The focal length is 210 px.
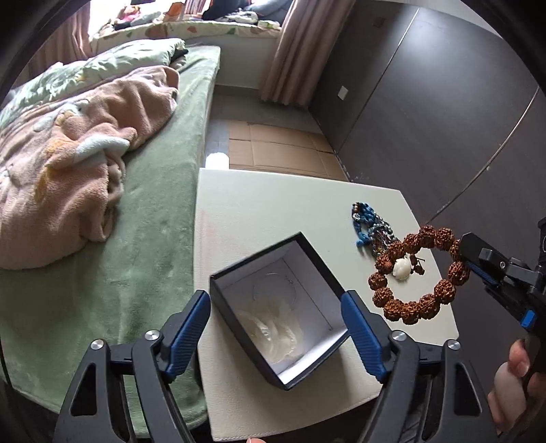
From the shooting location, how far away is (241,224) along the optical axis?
270mm

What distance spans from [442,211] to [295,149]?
888mm

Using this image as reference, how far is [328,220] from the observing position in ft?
1.041

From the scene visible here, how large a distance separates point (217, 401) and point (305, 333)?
0.395ft

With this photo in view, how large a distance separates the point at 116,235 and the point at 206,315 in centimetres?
19.6

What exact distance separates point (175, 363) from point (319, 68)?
5.857ft

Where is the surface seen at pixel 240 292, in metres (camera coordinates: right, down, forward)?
(-0.037, 0.059, 0.217)

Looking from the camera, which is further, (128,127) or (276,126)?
(276,126)

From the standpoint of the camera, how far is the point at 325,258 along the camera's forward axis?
0.278 m

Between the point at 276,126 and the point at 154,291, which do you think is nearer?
the point at 154,291

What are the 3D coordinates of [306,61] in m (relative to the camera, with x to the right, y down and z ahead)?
(0.235, -1.278, 1.111)

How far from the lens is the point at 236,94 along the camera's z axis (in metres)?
1.394

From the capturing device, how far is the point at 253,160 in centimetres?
102.4

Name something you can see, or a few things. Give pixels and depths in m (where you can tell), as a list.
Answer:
- whitish bracelet (273, 334)
- pink blanket (68, 164)
- white table (273, 204): 0.303 m
- dark open box (309, 254): 0.213 m
- green cover (154, 222): 0.234 m

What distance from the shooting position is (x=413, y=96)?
617mm

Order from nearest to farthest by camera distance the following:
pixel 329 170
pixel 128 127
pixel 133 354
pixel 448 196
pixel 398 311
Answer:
pixel 133 354, pixel 398 311, pixel 128 127, pixel 448 196, pixel 329 170

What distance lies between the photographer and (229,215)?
271mm

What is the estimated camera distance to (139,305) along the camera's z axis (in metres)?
0.177
